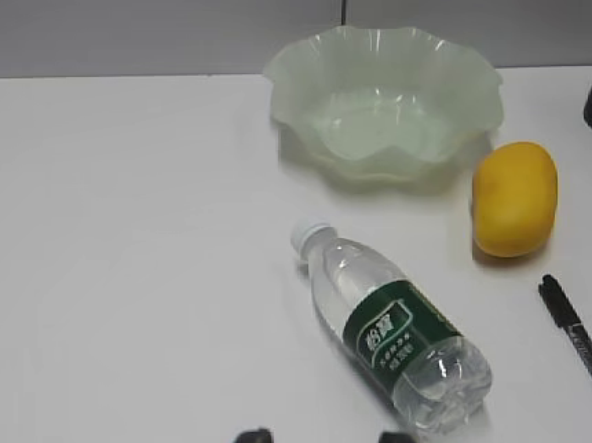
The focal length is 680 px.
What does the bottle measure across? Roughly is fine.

56 millimeters

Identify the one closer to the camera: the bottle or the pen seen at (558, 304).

the bottle

